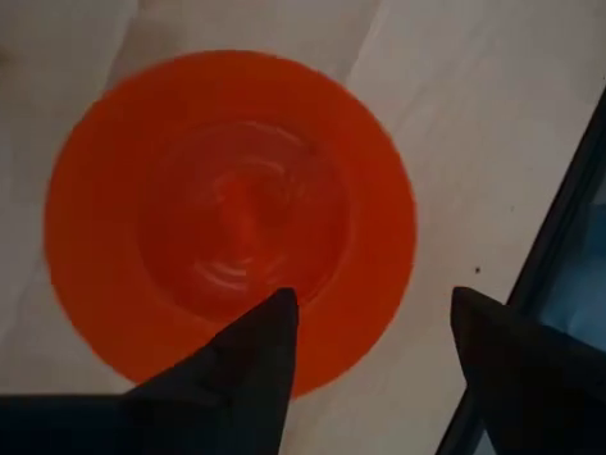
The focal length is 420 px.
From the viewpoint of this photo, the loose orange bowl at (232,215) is 0.179 m away.
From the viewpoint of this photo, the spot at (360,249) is 0.168 m away.
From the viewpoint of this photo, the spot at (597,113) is 0.197 m away.
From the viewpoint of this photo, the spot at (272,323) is 0.081 m away.
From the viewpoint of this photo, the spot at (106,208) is 0.158 m away.
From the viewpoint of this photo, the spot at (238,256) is 0.182 m away.
